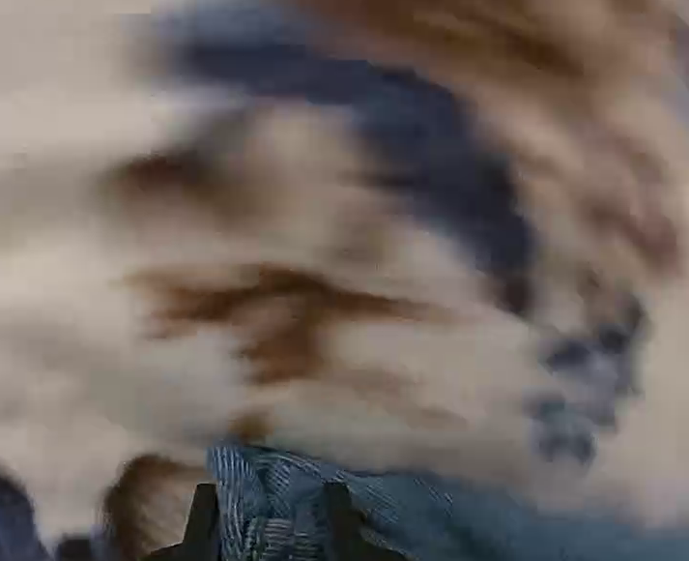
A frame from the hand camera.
<question>What's the camera depth reading for point [83, 17]? Use a full sentence.</question>
<answer>The distance between the camera and point [83, 17] comes out to 97 millimeters.</answer>
<question>Looking at this photo, what's the depth of point [214, 34]? Tell me briefly.</question>
<answer>The distance between the lens and point [214, 34] is 101 millimeters.</answer>
<question>How far away does point [237, 484] sit from the point where this was shot? Tell me briefly.</question>
<answer>The depth of point [237, 484] is 119 millimeters.</answer>
<question>From this vantage point, how far off is point [394, 124]? Tell me briefly.</question>
<answer>Point [394, 124] appears at a camera distance of 111 millimeters.</answer>
<question>Give me the depth of point [163, 82]. Use a full sentence.</question>
<answer>Relative to the camera, point [163, 82] sits at a depth of 103 millimeters.</answer>
<question>Distance of point [633, 257] relative to point [214, 34]? Use a full sentence.</question>
<answer>Measured point to point, point [214, 34] and point [633, 257] are 99 millimeters apart.</answer>
